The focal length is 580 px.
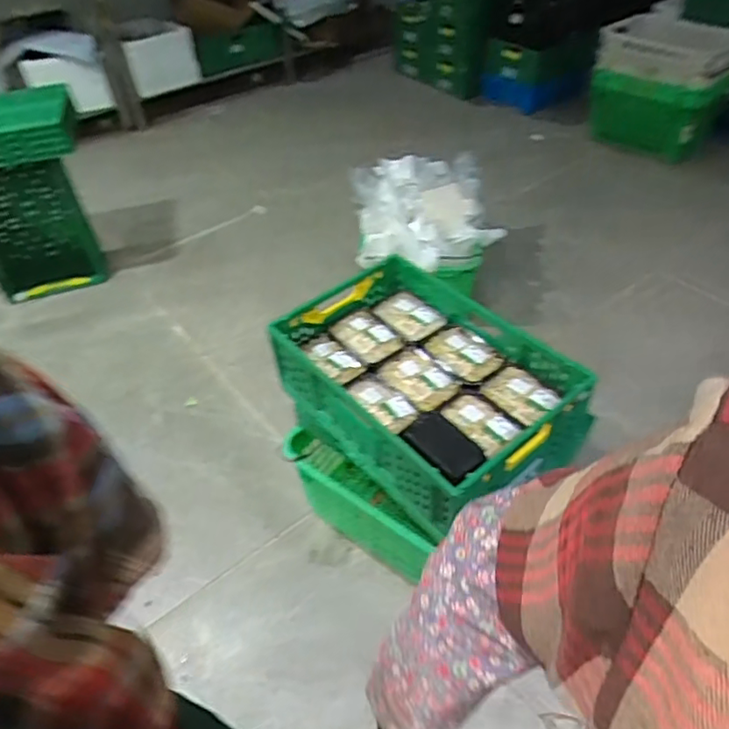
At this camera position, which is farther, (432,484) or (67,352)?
(67,352)

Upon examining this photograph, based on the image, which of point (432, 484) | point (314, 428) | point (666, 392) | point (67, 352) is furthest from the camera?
point (67, 352)

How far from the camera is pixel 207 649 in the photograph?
1364 millimetres

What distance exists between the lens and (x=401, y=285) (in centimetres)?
149.8

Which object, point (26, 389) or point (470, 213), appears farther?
point (470, 213)

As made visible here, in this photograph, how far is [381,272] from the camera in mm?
1449

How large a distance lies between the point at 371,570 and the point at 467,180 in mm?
1531

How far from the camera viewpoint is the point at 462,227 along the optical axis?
6.892 feet

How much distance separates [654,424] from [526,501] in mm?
1663

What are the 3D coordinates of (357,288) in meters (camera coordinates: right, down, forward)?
(-0.016, -0.188, 1.430)

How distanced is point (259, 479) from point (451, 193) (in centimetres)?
123.4

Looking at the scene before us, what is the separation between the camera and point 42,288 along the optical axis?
232.0 cm

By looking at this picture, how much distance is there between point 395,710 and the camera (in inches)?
19.84

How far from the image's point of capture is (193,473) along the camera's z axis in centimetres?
170.0

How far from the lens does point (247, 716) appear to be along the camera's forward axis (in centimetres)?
129.0

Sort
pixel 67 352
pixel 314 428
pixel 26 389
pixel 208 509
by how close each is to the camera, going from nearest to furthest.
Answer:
1. pixel 26 389
2. pixel 314 428
3. pixel 208 509
4. pixel 67 352

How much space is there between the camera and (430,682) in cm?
46.8

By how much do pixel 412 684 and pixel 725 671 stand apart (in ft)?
1.141

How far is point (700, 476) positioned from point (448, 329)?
1.213m

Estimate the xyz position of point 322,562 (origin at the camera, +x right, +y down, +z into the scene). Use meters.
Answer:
(-0.112, 0.523, 1.516)

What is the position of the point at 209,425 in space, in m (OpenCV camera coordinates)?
(-0.500, 0.197, 1.861)

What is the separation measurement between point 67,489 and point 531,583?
0.250 m

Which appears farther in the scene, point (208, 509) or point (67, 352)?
point (67, 352)
